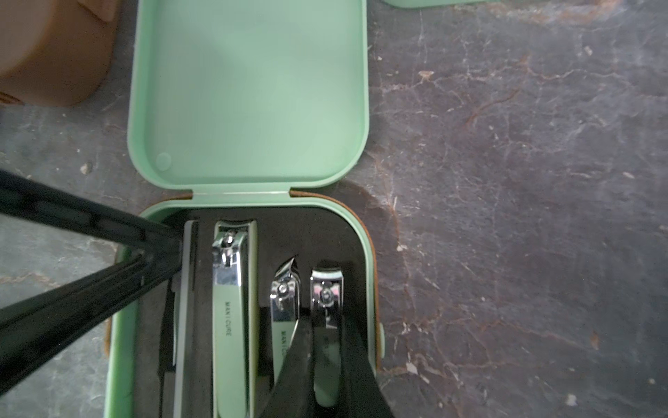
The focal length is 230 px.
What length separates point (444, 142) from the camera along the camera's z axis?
0.113 metres

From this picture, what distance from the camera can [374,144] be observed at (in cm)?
11.5

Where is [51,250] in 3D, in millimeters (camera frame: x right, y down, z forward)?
(-146, 23, 123)

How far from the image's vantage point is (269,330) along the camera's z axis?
3.98 inches

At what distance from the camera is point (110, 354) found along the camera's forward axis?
100 mm

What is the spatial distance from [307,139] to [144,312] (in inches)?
4.11

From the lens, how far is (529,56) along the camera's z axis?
0.115m

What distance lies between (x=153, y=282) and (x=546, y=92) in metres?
0.193

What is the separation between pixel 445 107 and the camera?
0.376ft

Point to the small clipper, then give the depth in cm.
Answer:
(326, 289), 9.8 cm

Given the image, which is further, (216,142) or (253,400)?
(216,142)

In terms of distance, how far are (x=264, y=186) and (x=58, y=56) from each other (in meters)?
0.121

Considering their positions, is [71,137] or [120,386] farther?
[71,137]

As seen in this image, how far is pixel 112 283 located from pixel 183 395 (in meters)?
0.055

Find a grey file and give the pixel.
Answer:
[188, 289]

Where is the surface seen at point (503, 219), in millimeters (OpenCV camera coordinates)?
(79, 7, 106)

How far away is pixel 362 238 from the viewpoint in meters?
0.097

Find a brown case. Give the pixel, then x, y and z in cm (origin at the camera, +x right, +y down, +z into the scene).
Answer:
(55, 55), at (-13.2, -6.7, 11.3)

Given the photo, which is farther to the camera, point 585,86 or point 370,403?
point 585,86

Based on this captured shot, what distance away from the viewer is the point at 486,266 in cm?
10.5
